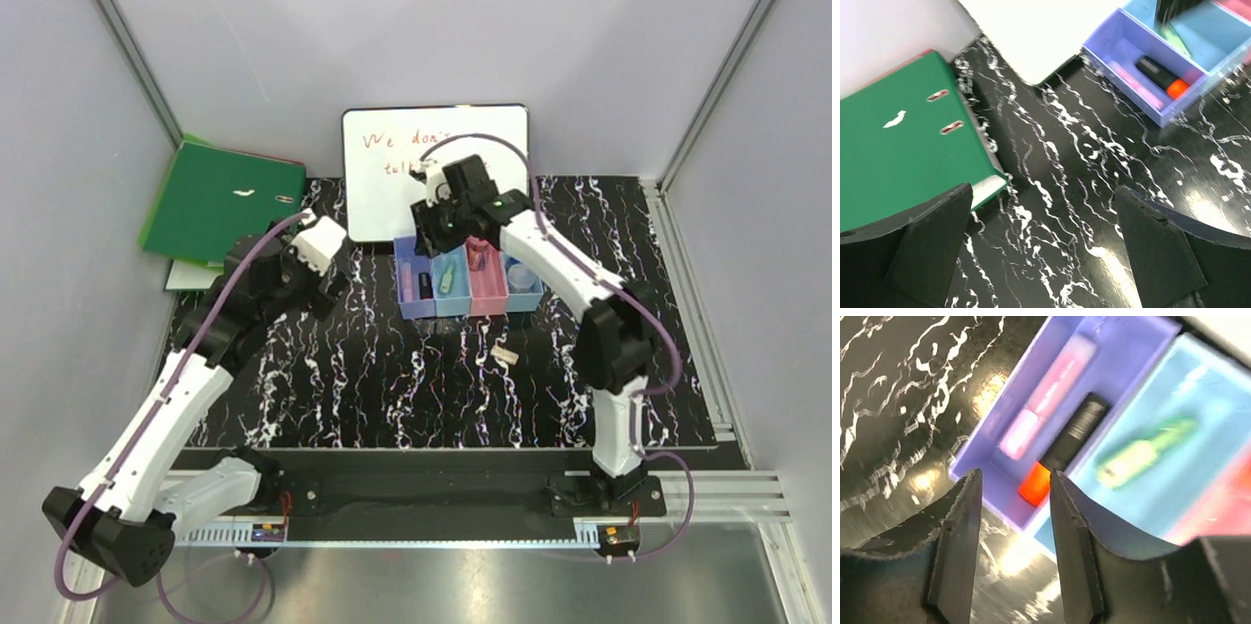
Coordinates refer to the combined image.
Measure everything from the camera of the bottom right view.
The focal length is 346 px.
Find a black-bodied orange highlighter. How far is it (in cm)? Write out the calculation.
Position in the image: (1065, 446)
Opposite edges: (1026, 500), (1100, 398)
Size in the image = sqrt((1100 - 1026)^2 + (500 - 398)^2) = 126 px
Actual size ≈ 10.5 cm
Distance from the camera = focal length * actual size / size in the image = 346 * 10.5 / 126 = 28.8 cm
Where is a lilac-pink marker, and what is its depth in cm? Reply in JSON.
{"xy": [1047, 398], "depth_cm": 28.9}
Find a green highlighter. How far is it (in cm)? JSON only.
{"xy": [1142, 451], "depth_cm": 27.5}
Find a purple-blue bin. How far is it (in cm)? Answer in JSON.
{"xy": [997, 452], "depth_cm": 31.0}
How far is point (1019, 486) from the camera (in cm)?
30.9
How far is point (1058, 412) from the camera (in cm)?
29.8
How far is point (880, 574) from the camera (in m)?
0.04
